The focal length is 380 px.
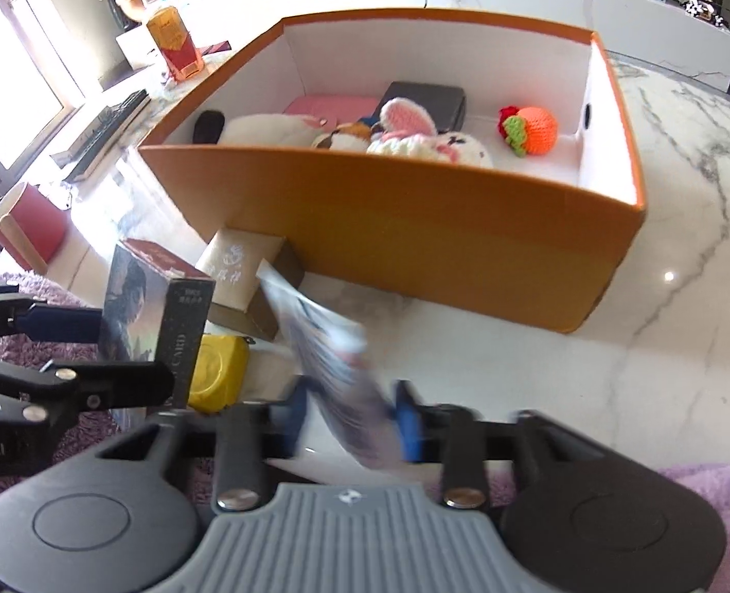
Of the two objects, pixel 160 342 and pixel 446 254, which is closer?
pixel 160 342

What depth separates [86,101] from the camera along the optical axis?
6.275ft

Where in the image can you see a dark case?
[426,99]

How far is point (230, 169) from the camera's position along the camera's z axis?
200mm

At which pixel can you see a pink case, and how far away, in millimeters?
(333,104), 361 millimeters

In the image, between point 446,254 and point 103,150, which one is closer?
point 446,254

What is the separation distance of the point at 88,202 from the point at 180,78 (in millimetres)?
291

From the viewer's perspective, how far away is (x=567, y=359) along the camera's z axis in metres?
0.214

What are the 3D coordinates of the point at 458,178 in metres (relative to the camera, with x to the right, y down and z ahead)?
(0.039, -0.049, 0.153)

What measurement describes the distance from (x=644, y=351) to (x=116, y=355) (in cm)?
30.5

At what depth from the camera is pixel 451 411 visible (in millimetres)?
99

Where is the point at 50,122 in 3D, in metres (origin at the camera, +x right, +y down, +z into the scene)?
(-2.094, -1.174, 1.725)

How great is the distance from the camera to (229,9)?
1.484 meters

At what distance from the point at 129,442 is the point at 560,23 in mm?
366

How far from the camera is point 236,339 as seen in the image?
23.6 cm

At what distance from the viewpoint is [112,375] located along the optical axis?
0.112 m

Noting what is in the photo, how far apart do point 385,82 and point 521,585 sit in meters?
0.394

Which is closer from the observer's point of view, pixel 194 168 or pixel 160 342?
pixel 160 342

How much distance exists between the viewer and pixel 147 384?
12.5 cm

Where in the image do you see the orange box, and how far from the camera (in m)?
(410, 217), 0.185 m

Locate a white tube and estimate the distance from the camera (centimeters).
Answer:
(333,361), 13.2 centimeters
